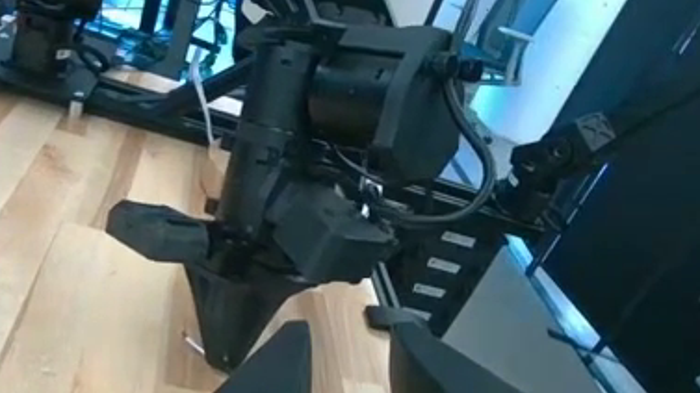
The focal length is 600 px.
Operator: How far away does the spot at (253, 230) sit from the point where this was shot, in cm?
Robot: Somewhere near 33.2 cm.
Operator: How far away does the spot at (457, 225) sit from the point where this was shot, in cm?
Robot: Somewhere near 79.6 cm.
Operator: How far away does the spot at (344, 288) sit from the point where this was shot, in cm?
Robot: Somewhere near 54.6 cm.
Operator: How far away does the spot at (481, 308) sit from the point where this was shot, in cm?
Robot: Somewhere near 254.4 cm.
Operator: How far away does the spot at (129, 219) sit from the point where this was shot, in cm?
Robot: Somewhere near 31.6 cm.
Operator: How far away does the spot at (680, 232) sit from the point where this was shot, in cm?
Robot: Somewhere near 234.6 cm.
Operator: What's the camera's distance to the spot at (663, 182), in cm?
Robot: Roughly 247.1 cm.
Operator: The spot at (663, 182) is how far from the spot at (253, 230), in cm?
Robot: Around 249.2 cm, point to point.
